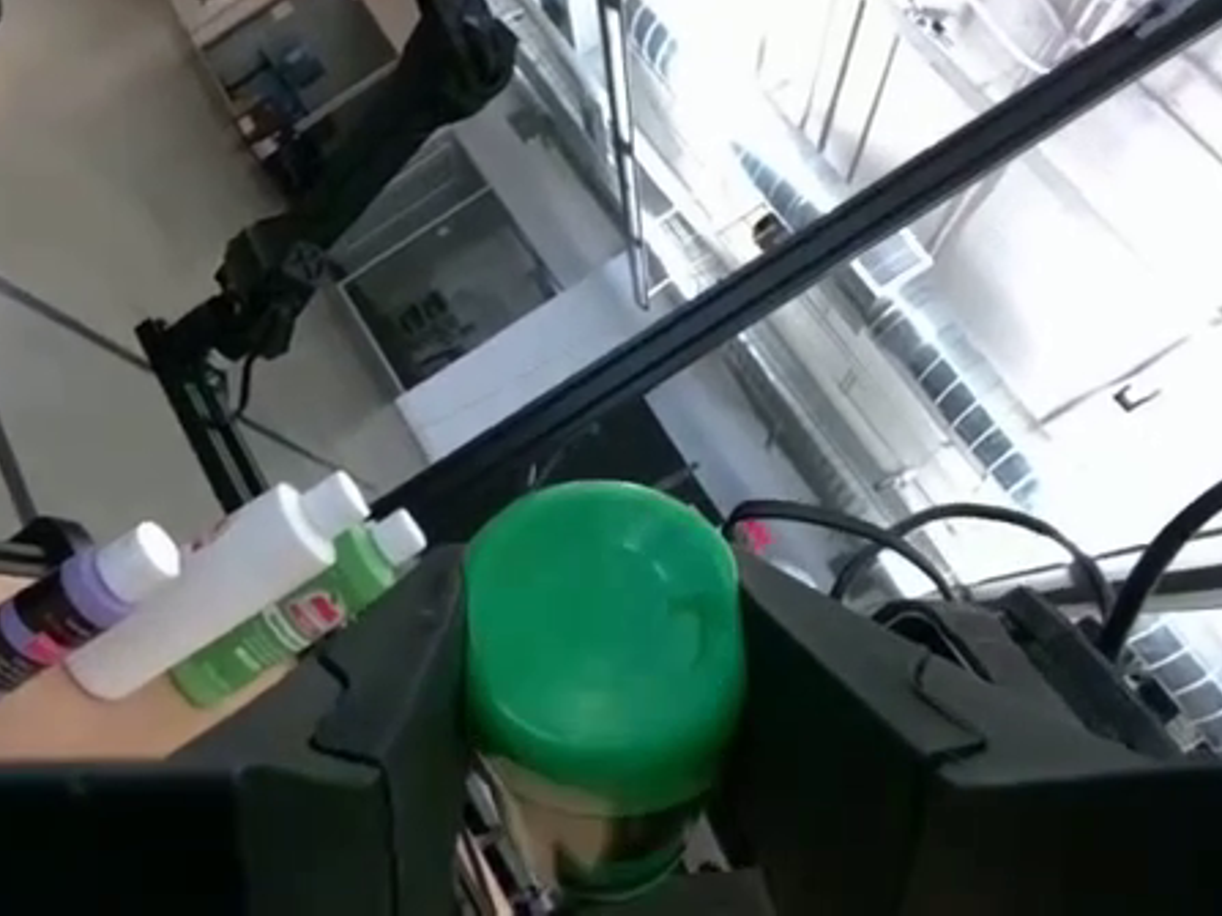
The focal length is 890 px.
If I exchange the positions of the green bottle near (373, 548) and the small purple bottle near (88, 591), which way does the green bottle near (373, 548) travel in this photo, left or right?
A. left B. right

A

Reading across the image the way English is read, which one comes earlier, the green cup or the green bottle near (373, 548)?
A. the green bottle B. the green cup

A

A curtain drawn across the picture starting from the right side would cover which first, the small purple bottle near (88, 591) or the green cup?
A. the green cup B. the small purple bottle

A

